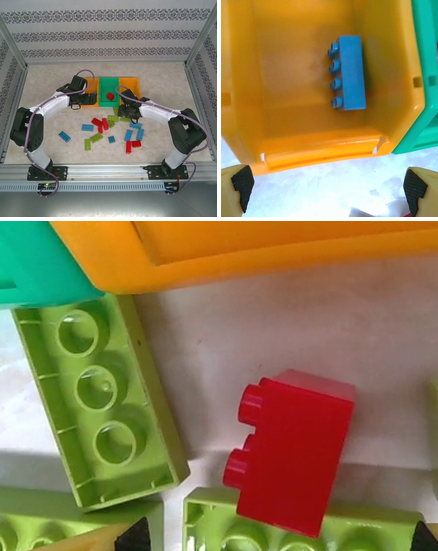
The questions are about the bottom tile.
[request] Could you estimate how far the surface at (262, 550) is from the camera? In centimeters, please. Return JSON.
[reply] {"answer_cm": 12.2}
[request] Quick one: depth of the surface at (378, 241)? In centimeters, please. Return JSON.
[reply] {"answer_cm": 8.6}
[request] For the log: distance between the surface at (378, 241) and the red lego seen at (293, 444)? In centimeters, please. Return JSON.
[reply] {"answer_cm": 4.5}
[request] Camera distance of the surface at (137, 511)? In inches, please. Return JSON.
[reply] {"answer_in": 5.3}
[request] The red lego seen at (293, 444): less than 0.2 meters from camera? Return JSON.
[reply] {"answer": true}
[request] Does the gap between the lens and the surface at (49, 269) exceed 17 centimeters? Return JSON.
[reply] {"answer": false}
